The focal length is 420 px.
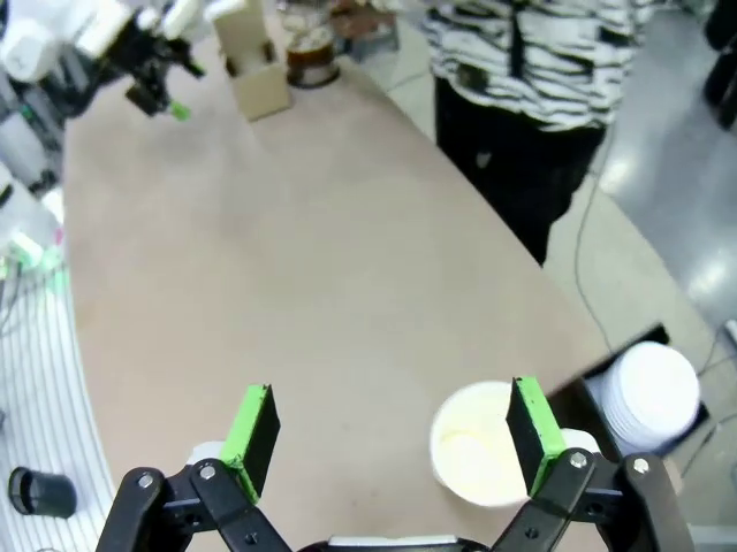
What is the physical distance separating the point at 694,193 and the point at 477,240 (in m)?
2.006

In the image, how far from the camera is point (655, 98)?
2.073m

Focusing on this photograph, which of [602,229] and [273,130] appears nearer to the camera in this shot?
[273,130]

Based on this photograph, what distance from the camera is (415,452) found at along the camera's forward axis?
1.366ft

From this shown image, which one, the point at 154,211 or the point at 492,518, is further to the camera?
the point at 154,211

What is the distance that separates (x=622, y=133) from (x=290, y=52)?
2008 millimetres

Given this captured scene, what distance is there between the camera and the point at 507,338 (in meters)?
0.470

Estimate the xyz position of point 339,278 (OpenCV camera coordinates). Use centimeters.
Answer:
(-3.7, -0.7, 51.7)

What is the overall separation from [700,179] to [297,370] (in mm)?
2393

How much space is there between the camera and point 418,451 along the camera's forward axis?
41.6 cm

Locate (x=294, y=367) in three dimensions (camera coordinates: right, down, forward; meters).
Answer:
(-0.085, 0.094, 0.466)

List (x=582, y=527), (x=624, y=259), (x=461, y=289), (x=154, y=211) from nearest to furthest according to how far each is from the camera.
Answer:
(x=582, y=527) < (x=461, y=289) < (x=154, y=211) < (x=624, y=259)

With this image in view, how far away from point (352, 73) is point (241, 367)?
0.561 m

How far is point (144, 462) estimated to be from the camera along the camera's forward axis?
415 millimetres

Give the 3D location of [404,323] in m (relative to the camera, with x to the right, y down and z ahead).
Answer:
(0.042, 0.045, 0.485)

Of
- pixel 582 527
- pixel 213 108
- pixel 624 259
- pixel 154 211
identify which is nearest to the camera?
pixel 582 527

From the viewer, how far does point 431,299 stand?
49.8 cm

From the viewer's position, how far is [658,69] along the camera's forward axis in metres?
2.239

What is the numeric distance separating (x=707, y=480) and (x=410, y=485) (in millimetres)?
1458

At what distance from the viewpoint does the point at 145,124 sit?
689 mm

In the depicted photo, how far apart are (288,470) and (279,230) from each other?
12.14 inches

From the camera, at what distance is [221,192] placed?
592mm
